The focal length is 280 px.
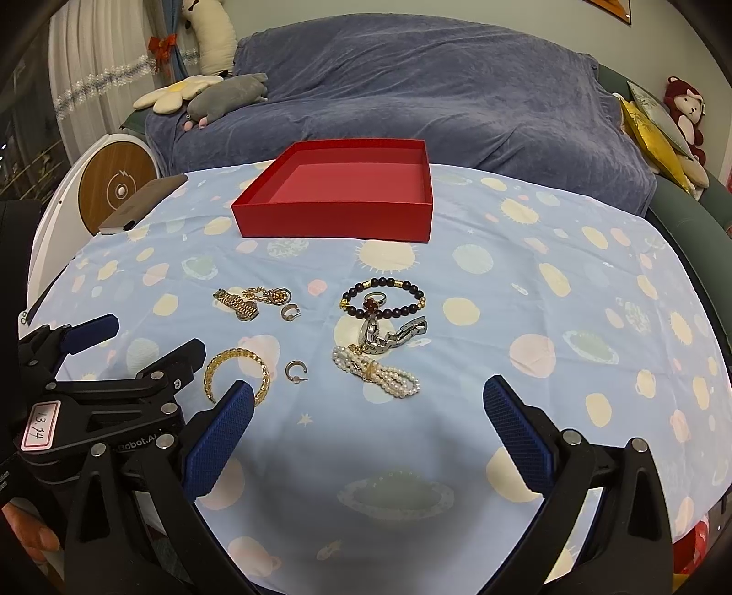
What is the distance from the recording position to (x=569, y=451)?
56mm

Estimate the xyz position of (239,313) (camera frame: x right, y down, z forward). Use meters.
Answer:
(-0.123, 0.015, 0.253)

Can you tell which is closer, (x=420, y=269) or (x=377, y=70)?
(x=420, y=269)

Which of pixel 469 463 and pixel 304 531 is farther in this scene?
pixel 469 463

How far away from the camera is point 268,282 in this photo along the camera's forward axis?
0.281m

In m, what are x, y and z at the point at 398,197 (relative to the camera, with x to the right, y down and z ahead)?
(0.046, -0.141, 0.380)

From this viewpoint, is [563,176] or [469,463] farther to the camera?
[563,176]

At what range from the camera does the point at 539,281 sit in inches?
10.49

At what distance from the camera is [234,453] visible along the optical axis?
0.166 m

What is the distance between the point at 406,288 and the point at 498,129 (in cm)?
81.4

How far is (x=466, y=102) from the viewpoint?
875 mm

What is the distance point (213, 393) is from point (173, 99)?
4.733ft

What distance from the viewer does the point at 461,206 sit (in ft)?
1.190

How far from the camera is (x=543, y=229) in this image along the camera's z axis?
1.090 ft

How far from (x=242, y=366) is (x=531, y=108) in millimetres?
1323

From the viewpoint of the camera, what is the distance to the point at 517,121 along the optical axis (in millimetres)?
761

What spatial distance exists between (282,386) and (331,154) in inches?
16.62

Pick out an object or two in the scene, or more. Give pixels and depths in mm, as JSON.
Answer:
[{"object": "red stone", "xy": [375, 300], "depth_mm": 259}]
